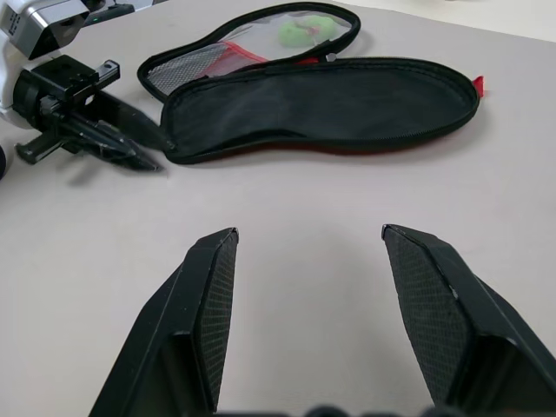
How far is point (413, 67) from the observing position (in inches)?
12.95

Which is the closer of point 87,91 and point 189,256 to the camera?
point 189,256

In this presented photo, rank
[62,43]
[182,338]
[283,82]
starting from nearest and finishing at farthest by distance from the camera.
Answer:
[182,338] < [62,43] < [283,82]

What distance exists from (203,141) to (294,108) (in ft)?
0.284

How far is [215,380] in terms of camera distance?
0.234 feet

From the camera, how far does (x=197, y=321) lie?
2.48 inches

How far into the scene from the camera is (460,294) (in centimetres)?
6.5

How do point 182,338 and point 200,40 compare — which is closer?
point 182,338

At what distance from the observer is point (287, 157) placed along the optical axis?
0.881 feet

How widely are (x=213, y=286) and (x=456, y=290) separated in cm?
4.9

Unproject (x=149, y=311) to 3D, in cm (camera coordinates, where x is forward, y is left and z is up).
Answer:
(6.6, 2.4, -2.0)

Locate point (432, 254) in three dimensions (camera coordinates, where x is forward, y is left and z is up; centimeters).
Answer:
(7.6, -3.5, -1.0)

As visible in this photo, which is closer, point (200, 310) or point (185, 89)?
point (200, 310)

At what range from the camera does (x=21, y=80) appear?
0.830 ft

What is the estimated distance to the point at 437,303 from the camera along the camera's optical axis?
70 millimetres

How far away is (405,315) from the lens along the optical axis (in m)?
0.089

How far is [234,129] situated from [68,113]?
129 mm

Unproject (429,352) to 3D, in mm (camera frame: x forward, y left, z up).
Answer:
(73, -34, -31)

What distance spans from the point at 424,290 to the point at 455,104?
25.7cm

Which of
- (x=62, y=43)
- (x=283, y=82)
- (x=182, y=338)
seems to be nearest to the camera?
(x=182, y=338)

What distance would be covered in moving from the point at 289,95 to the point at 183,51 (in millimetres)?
190

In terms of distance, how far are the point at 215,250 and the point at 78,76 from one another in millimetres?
257

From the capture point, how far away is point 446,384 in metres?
0.067
